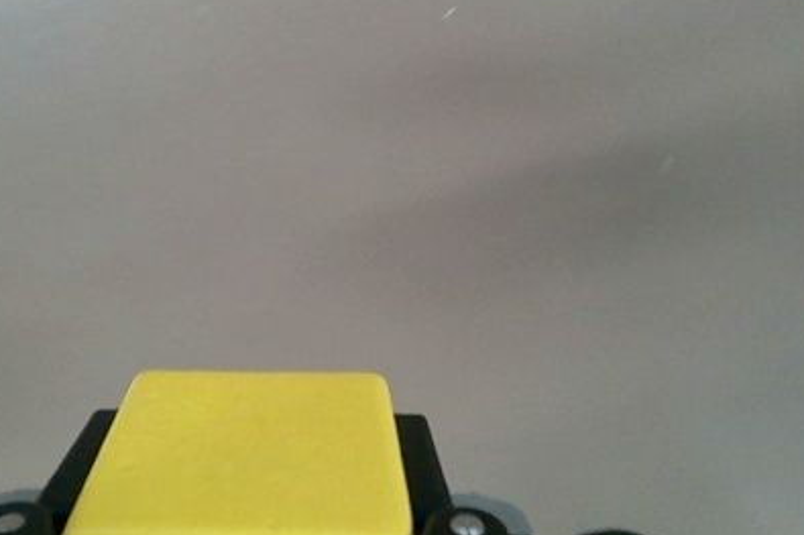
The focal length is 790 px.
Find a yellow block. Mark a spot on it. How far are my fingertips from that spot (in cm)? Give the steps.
Where the fingertips would meet: pixel (264, 458), depth ≈ 16.4 cm
Yellow block: pixel (241, 523), depth ≈ 11.4 cm
Forward = object depth - fingertip depth = 11.4 - 16.4 = -5.0 cm
Right of the fingertips ≈ 0.0 cm
Down from the fingertips ≈ -0.8 cm
Distance = √(forward² + right² + down²) = √((-5.0)² + 0.0² + (-0.8)²) = 5.1 cm
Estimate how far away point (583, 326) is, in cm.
46.8
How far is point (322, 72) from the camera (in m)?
0.427
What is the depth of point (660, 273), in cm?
46.0
